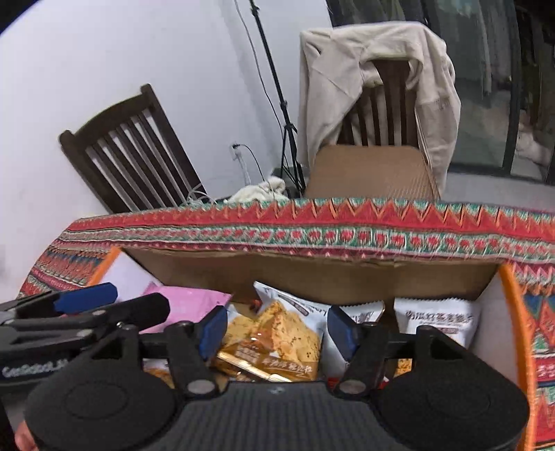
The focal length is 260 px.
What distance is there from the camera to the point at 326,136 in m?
0.813

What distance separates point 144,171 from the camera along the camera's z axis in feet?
2.422

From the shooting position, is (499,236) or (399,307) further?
(499,236)

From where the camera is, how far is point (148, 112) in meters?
0.723

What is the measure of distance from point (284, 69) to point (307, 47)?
573mm

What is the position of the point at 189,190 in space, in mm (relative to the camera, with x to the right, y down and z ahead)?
(-340, -229, 929)

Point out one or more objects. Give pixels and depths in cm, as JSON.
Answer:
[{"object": "white packet", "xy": [437, 319], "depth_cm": 13.5}, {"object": "crisp bag", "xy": [278, 342], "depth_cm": 14.6}, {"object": "box", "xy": [312, 278], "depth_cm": 16.8}]

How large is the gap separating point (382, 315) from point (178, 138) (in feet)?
3.348

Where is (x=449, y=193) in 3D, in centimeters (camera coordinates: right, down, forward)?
(101.8, -33.9, 126.0)

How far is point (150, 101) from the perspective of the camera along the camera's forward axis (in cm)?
71.1

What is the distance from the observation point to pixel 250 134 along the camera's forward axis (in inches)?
56.68

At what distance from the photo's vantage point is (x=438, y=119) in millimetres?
632

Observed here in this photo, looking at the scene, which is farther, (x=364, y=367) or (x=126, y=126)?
(x=126, y=126)

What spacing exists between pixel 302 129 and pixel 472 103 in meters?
1.408

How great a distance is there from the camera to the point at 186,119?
37.36 inches

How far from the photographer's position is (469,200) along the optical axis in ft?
3.867

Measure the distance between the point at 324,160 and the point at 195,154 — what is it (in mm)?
574

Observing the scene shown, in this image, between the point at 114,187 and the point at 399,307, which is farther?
the point at 114,187
